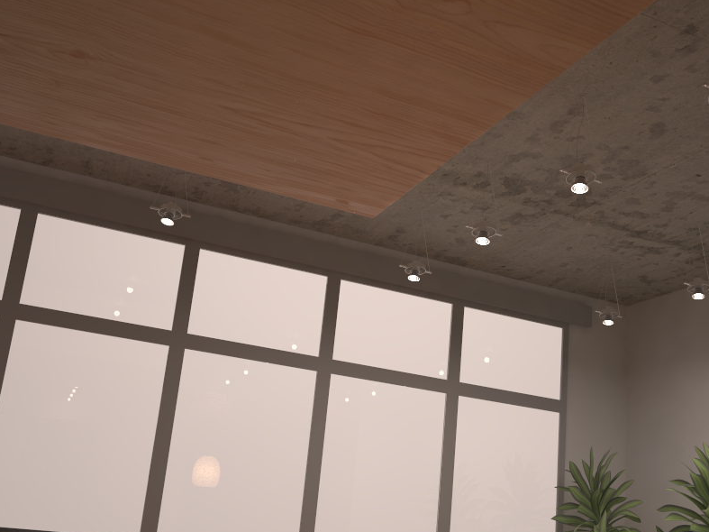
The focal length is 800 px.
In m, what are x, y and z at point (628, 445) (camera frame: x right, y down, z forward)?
(2.21, 1.45, 6.29)

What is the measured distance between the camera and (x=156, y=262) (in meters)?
5.23

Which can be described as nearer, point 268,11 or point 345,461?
point 268,11

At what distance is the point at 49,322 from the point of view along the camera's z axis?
192 inches

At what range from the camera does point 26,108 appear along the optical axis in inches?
107

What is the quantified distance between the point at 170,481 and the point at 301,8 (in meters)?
3.61

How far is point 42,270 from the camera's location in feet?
16.2

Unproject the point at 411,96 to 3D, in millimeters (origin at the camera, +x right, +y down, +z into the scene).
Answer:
(169, -500, 2396)

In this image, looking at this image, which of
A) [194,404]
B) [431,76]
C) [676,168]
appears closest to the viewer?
[431,76]

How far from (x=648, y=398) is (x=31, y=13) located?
213 inches

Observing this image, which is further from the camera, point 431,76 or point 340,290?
point 340,290

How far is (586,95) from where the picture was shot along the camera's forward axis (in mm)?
3727

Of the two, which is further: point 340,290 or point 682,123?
point 340,290

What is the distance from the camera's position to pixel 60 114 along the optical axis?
2.73 meters

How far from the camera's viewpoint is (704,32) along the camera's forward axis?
10.5 ft

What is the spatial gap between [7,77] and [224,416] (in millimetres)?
3039

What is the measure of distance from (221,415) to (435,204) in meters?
1.94

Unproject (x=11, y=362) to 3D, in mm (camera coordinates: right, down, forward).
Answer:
(-2043, 573, 4734)

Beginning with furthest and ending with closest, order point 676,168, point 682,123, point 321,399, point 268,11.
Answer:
point 321,399, point 676,168, point 682,123, point 268,11

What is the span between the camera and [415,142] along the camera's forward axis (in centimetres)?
266

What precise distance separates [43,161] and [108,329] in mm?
1122

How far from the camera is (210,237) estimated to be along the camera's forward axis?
538cm

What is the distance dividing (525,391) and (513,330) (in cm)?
49
